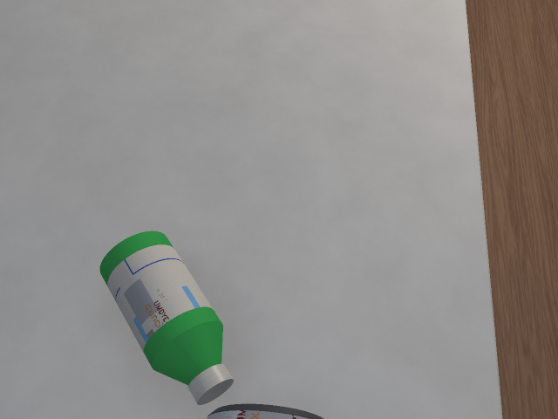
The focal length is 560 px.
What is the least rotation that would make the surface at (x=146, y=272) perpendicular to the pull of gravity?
2 deg
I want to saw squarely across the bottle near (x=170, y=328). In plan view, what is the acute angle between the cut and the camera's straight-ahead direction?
56 deg
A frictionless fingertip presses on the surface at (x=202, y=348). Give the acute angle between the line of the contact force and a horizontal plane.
53 deg
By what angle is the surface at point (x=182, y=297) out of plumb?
65 deg
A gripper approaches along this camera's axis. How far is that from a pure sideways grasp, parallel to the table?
57 deg
